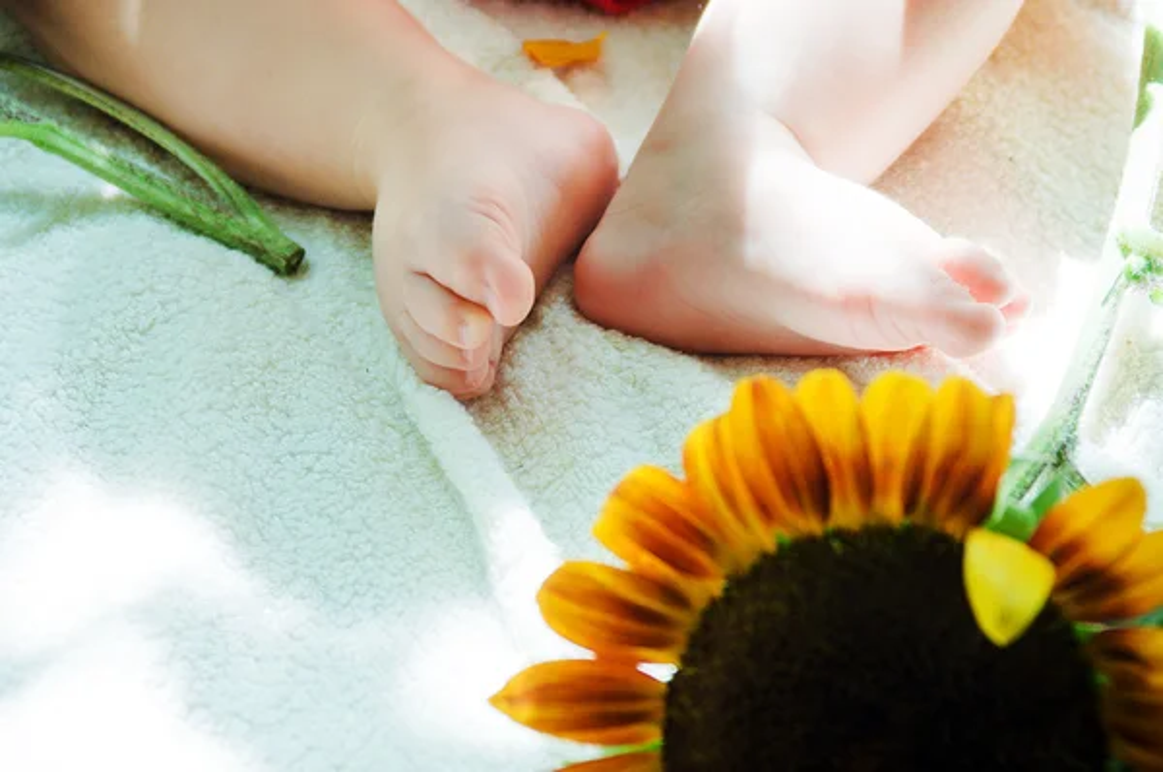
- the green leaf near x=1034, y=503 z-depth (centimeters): 32.4
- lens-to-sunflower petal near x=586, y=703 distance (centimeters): 33.2
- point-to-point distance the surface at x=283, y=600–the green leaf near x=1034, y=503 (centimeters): 21.5
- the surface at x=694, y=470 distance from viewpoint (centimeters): 33.1
